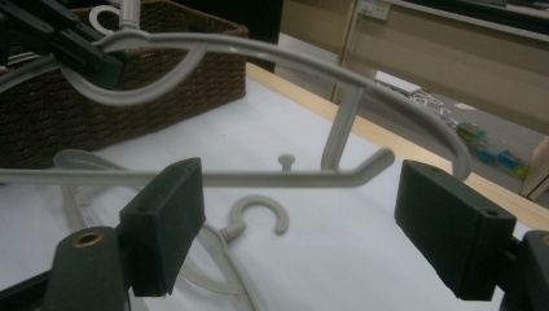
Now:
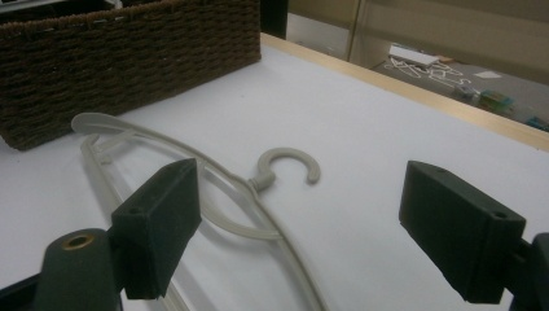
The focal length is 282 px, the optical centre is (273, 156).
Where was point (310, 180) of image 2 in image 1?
[278, 231]
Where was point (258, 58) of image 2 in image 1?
[242, 95]
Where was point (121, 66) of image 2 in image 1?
[107, 105]
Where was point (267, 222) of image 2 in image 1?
[233, 274]
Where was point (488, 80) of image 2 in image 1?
[465, 112]
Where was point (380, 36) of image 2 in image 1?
[367, 64]
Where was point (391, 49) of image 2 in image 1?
[378, 75]
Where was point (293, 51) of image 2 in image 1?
[277, 86]
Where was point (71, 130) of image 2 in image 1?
[53, 164]
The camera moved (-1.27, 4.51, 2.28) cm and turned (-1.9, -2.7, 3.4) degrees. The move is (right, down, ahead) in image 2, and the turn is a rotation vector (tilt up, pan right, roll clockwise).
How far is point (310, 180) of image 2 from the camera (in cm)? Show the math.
Same point in image 1: (278, 231)
Lens distortion: small
Corrected for the turn = (278, 231) rotated by (1.9, 2.7, -3.4) degrees = (295, 220)
Disparity in y = 220 - 180 = 40 px
Pixels from centre = 220 - 156 = 64 px
Depth = (focal length * move down - pixels from centre * move ahead) / disparity = (282 * 4.51 - 64 * 2.28) / 40 = (1271.82 - 145.92) / 40 = 1125.9 / 40 = 28.1 cm
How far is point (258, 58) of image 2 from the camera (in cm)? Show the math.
Same point in image 1: (242, 95)
Lens distortion: small
Corrected for the turn = (242, 95) rotated by (1.9, 2.7, -3.4) degrees = (251, 87)
Disparity in y = 87 - 58 = 29 px
Pixels from centre = 87 - 156 = -69 px
Depth = (focal length * move down - pixels from centre * move ahead) / disparity = (282 * 4.51 - (-69) * 2.28) / 29 = (1271.82 - (-157.32)) / 29 = 1429.14 / 29 = 49.3 cm
